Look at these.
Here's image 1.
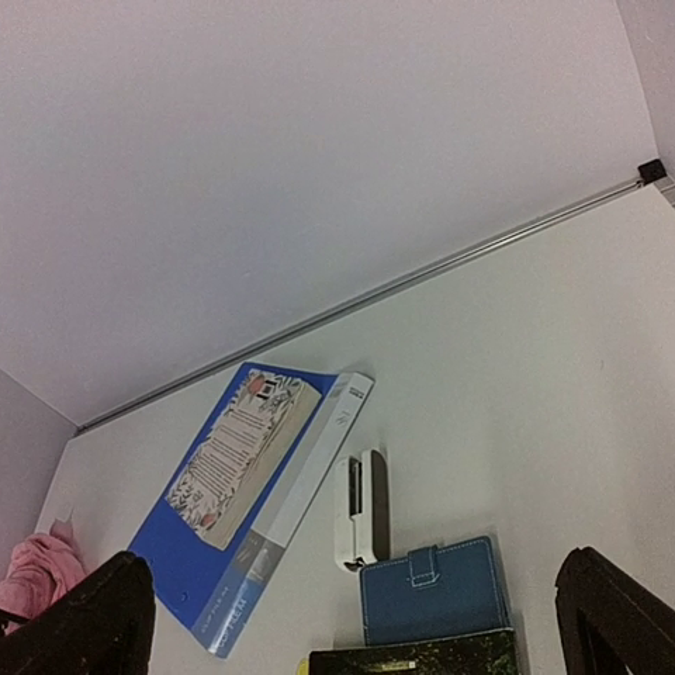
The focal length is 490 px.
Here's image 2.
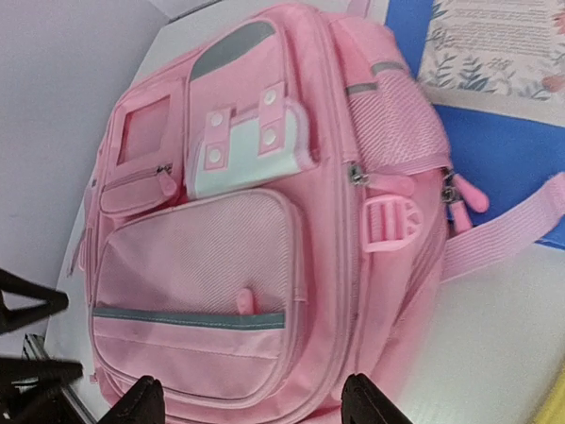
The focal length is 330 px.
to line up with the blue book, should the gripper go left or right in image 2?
Right
